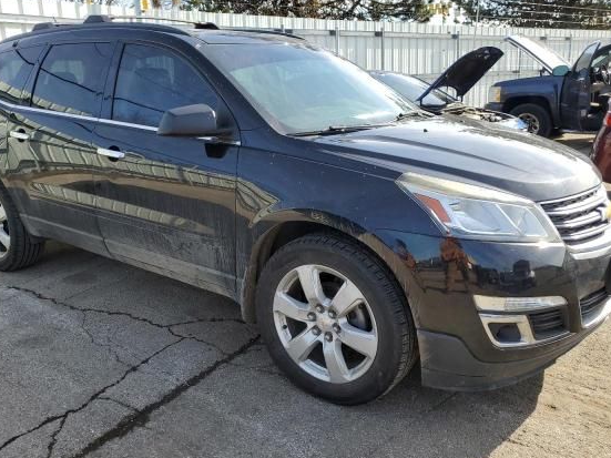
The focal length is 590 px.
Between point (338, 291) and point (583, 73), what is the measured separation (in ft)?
30.2

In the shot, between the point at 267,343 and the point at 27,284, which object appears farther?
the point at 27,284

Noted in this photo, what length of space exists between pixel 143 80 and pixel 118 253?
1130 millimetres

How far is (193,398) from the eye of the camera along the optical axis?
9.63 feet

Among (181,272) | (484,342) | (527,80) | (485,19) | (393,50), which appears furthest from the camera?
(485,19)

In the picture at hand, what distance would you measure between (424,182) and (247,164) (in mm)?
922

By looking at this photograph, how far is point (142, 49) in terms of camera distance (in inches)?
139

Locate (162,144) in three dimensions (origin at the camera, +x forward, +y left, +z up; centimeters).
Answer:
(330, 81, 48)

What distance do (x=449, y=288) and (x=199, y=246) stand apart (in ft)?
4.85

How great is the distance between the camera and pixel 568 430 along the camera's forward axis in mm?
2680

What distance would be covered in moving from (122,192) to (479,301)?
2.23 m

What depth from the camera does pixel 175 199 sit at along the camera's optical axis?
10.8 feet

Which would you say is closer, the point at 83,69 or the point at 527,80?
the point at 83,69

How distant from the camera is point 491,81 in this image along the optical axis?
15.8m

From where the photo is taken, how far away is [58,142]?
153 inches

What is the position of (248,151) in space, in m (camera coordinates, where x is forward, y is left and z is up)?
(2.98, 0.29, 0.40)

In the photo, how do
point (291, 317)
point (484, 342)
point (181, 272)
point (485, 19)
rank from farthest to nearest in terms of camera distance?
point (485, 19), point (181, 272), point (291, 317), point (484, 342)

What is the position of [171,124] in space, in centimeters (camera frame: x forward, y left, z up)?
(289, 67, 52)

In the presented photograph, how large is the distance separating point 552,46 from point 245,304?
58.2 ft

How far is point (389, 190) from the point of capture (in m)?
2.54

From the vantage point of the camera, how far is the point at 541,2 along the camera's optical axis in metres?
40.4

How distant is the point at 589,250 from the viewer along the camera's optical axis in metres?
2.63

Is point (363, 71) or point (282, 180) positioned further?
point (363, 71)
